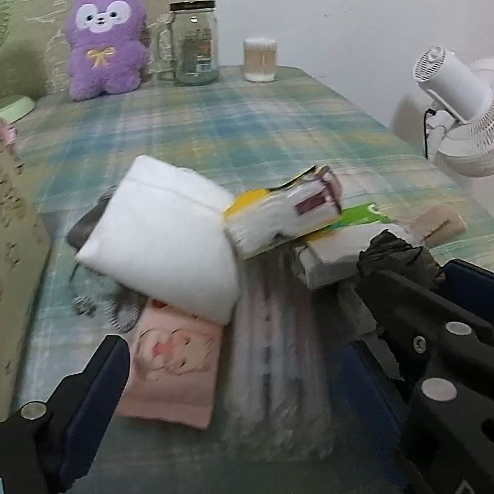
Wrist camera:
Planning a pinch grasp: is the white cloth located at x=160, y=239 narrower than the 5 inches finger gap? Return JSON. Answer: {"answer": true}
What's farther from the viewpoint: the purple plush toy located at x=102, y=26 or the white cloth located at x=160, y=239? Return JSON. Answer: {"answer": "purple plush toy"}
